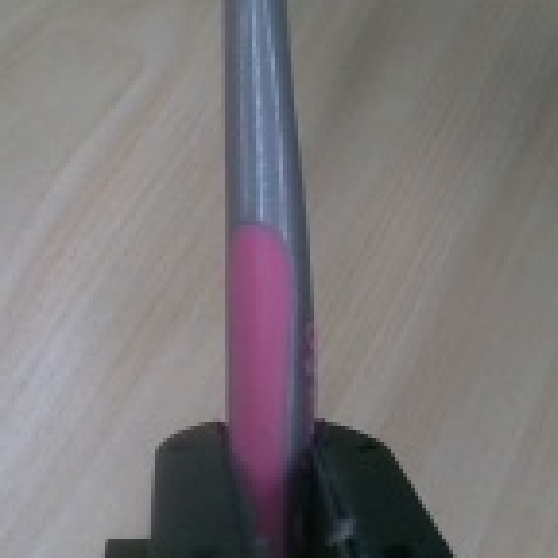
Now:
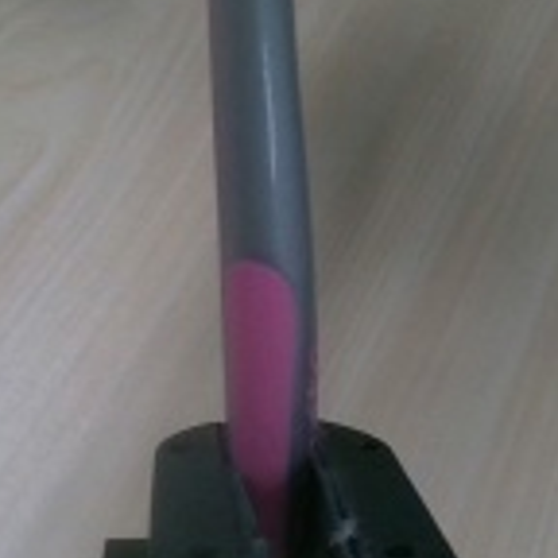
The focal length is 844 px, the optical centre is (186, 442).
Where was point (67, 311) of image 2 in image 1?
[173, 211]
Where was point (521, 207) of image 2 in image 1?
out of view
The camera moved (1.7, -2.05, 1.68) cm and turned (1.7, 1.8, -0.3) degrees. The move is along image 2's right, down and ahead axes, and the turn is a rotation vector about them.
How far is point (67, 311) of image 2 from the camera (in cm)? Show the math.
Same point in image 1: (173, 211)
Lens distortion: small
With the camera's turn undone = (173, 211) rotated by (-1.7, -1.8, 0.3) degrees = (148, 237)
Parallax in x = 148 - 67 = 81 px
Pixels from centre = 148 - 186 = -38 px
Depth = (focal length × move right - pixels from centre × move ahead) / parallax = (844 × 1.7 - (-38) × 1.68) / 81 = (1434.8 - (-63.84)) / 81 = 1498.64 / 81 = 18.5 cm
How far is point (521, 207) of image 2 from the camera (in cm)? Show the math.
Same point in image 1: out of view, so can't triangulate
Depth ≈ 22.0 cm
